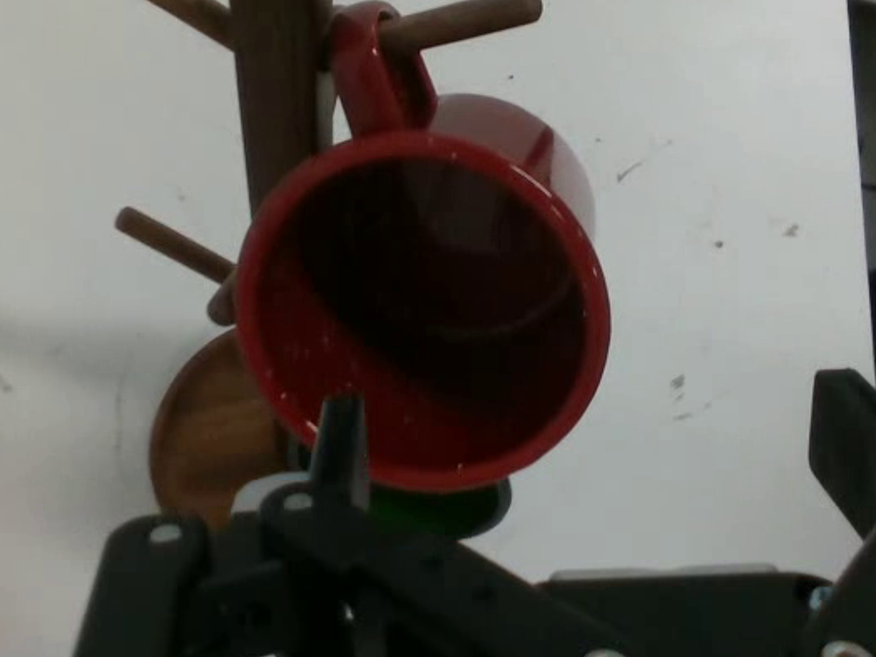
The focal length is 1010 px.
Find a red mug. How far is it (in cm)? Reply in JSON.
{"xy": [420, 275], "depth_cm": 33.8}
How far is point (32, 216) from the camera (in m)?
0.531
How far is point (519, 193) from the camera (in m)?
0.232
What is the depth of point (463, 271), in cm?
33.6
